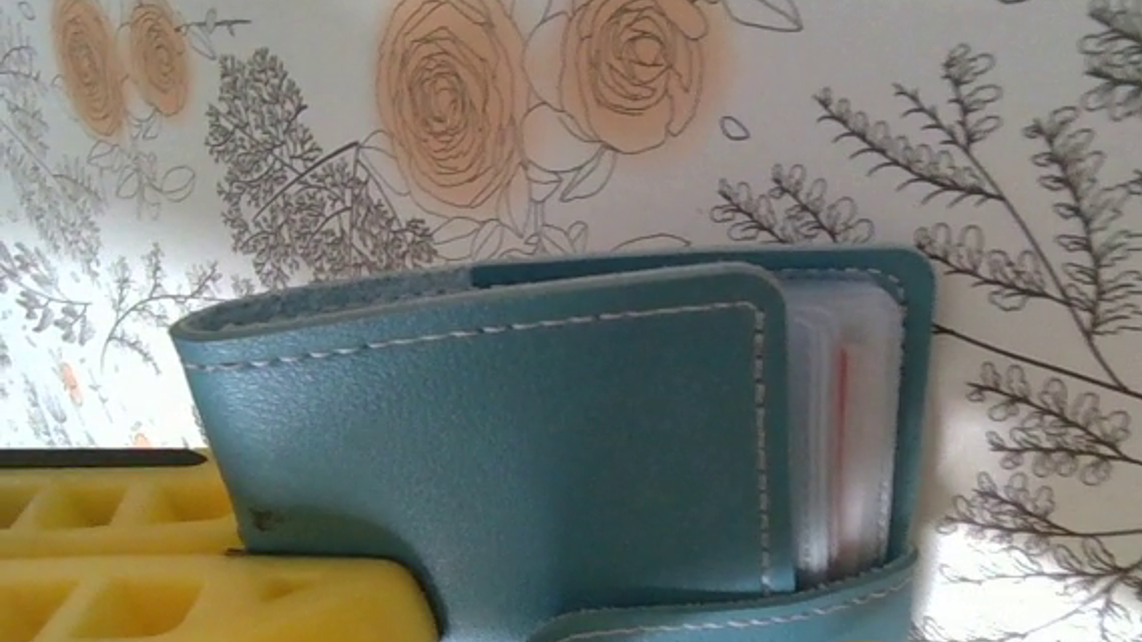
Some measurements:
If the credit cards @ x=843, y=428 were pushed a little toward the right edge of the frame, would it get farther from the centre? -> Yes
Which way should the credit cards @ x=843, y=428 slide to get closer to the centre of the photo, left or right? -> Left
